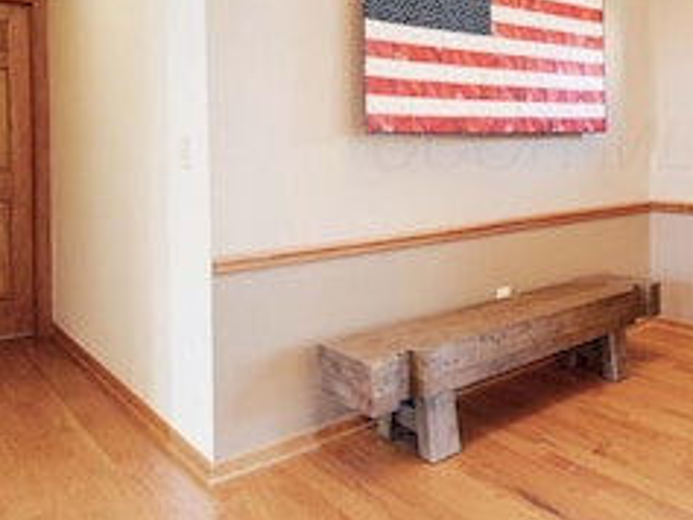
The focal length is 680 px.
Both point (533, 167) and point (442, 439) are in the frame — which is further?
point (533, 167)

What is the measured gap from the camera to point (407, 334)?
113 inches

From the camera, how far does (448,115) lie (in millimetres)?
2964

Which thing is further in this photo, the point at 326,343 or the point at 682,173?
the point at 682,173

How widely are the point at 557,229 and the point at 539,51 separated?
95 cm

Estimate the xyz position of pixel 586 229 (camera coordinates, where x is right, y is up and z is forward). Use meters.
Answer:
(1.34, 0.16, 3.65)

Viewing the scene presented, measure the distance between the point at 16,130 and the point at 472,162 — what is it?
2837 mm

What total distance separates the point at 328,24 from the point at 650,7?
2211 millimetres

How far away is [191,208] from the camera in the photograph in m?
2.83

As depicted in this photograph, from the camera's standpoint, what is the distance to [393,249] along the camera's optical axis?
9.87 feet

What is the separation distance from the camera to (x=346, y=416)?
9.89 feet

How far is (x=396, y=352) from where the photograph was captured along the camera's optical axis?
2651 mm

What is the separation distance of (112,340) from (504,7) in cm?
243

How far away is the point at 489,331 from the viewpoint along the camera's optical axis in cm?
275

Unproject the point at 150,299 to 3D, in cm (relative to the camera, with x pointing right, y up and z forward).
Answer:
(-73, -12, 329)

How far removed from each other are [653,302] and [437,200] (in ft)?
4.47

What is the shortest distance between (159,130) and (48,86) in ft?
6.34

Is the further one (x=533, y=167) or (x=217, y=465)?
(x=533, y=167)

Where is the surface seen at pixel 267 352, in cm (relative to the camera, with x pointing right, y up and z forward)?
(-23, -32, 284)

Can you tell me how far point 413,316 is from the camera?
311cm

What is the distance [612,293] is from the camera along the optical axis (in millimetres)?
3114
